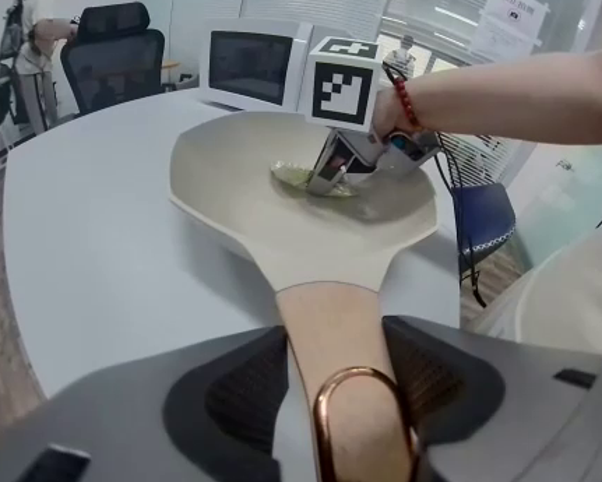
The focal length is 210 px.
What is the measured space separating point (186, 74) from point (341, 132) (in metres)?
2.431

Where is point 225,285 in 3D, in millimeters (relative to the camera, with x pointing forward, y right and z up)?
(215, -78, -47)

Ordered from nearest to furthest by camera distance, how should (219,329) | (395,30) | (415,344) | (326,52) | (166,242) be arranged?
(415,344) → (326,52) → (219,329) → (166,242) → (395,30)

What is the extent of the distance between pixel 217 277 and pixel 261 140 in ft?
0.726

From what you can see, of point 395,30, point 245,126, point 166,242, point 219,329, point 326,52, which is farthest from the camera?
point 395,30

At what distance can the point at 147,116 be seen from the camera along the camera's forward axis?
1.513 feet

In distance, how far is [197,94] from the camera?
63.5cm

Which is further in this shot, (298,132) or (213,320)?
(298,132)

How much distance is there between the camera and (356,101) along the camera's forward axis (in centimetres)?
15.2

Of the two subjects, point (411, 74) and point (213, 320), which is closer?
point (213, 320)

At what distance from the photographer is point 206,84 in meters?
0.520

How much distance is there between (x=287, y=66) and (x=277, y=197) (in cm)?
35.2

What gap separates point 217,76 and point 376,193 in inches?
22.58

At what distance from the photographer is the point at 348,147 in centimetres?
19.3

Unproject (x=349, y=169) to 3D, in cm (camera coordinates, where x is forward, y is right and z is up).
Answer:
(25.6, 6.2, 9.2)

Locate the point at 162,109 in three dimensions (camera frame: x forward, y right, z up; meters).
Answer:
(0.506, -0.421, 0.372)

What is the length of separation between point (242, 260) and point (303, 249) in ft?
0.233

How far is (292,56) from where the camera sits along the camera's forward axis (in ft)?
1.199

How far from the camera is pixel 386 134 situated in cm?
19.0

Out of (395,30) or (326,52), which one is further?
(395,30)

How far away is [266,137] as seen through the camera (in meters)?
0.316

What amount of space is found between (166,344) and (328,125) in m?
0.243

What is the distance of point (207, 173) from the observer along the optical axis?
260 millimetres
